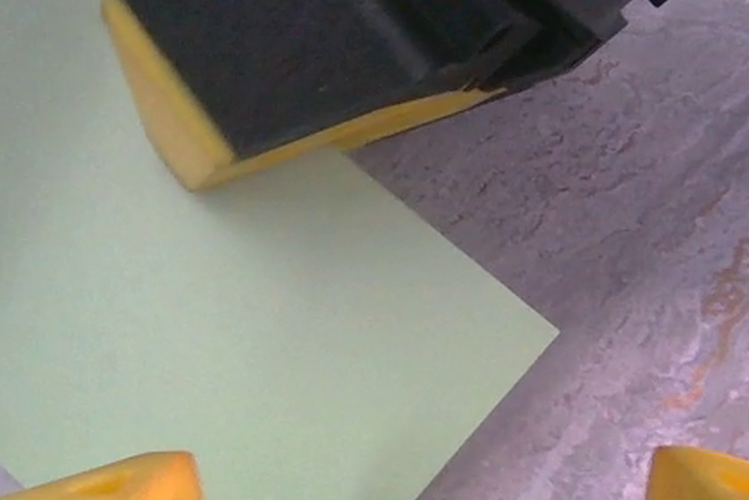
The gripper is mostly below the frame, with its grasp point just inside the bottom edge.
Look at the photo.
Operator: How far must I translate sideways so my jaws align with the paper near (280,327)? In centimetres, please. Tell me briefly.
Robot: About 3.0 centimetres left, I think.
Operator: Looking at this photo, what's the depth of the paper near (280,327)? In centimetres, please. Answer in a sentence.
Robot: The paper near (280,327) sits about 15.4 centimetres away.
